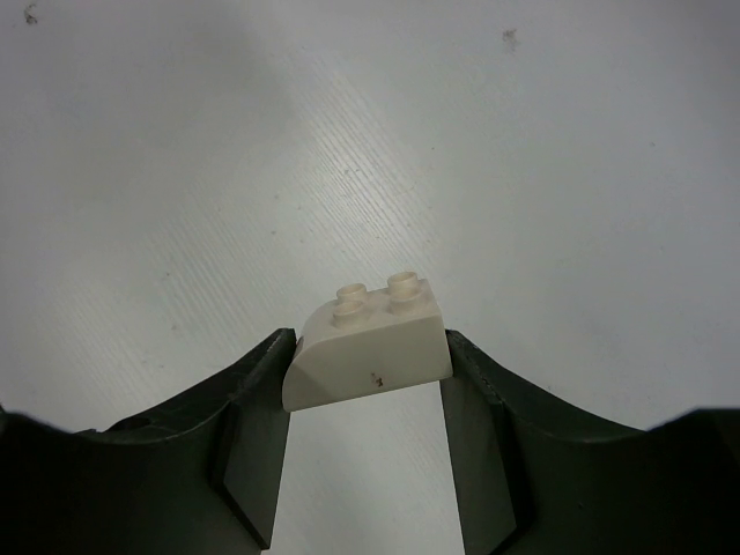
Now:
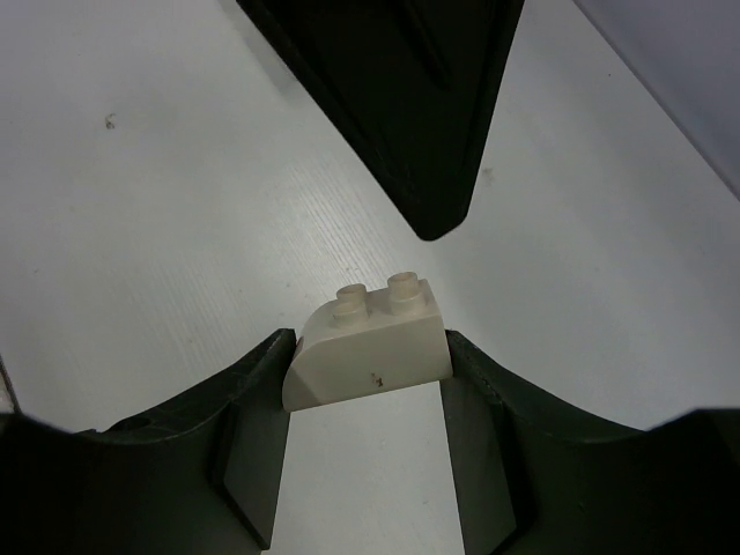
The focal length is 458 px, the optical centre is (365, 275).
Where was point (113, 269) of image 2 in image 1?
[65, 199]
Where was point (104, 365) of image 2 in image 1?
[71, 313]
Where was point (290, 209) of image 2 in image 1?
[269, 105]
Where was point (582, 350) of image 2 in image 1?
[637, 243]
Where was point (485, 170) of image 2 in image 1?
[506, 33]
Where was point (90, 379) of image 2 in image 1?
[57, 330]
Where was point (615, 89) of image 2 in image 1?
out of view
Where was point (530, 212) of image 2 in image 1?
[565, 80]
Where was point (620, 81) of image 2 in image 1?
out of view
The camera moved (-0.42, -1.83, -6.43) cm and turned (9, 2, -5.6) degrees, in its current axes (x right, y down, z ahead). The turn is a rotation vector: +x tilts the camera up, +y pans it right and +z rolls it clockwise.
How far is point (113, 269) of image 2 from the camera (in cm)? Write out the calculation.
Match in image 1: (65, 199)
Lens distortion: small
Without the rotation = (65, 199) rotated by (-9, -2, 5.6) degrees = (53, 241)
Disparity in x = 53 - 113 = -60 px
Pixels from centre = 53 - 365 = -312 px
Depth = (focal length * move right - pixels from centre * move ahead) / disparity = (458 * (-0.42) - (-312) * (-6.43)) / (-60) = (-192.36 - 2006.16) / (-60) = -2198.52 / (-60) = 36.6 cm
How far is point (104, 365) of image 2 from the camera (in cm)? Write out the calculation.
Match in image 1: (71, 313)
Lens distortion: small
Without the rotation = (71, 313) rotated by (-9, -2, 5.6) degrees = (35, 357)
Disparity in x = 35 - 104 = -69 px
Pixels from centre = 35 - 365 = -330 px
Depth = (focal length * move right - pixels from centre * move ahead) / disparity = (458 * (-0.42) - (-330) * (-6.43)) / (-69) = (-192.36 - 2121.9) / (-69) = -2314.26 / (-69) = 33.5 cm
